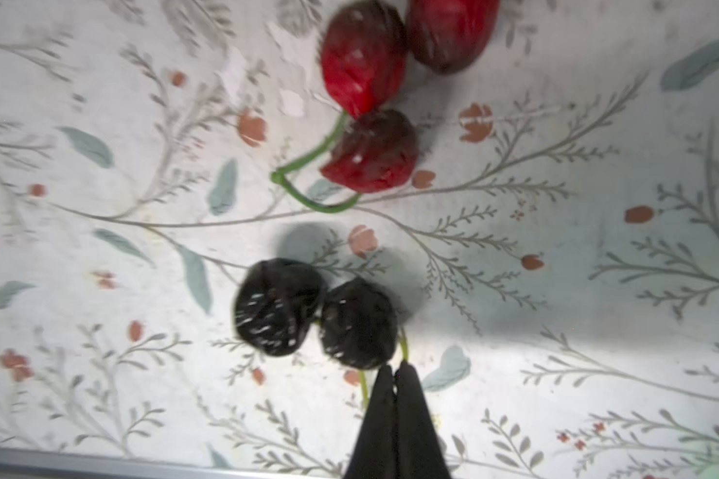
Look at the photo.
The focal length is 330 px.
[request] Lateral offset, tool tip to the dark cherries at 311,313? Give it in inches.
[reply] left: 1.1 inches
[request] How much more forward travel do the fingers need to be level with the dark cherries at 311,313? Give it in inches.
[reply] 0.9 inches
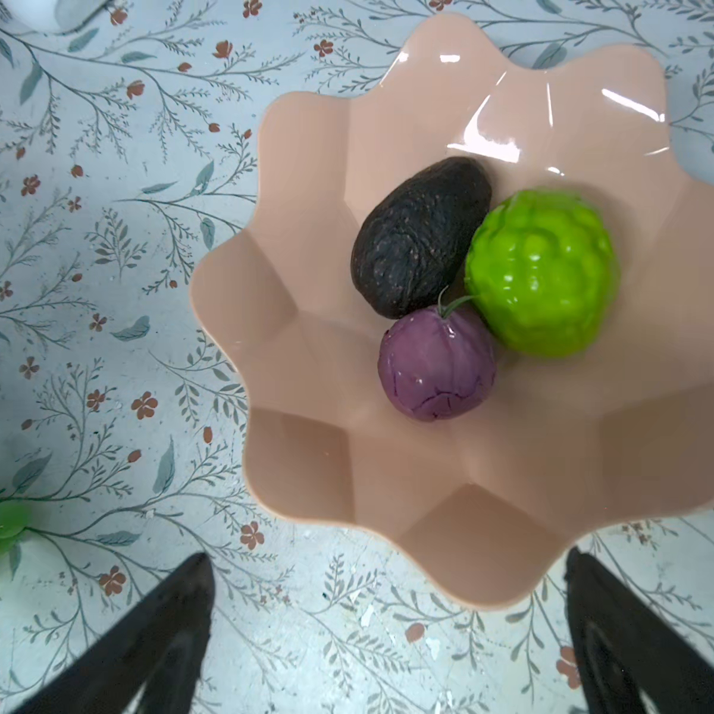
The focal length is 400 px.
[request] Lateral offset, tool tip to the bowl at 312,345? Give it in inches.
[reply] left: 1.6 inches
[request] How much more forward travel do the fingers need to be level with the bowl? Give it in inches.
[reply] 5.3 inches
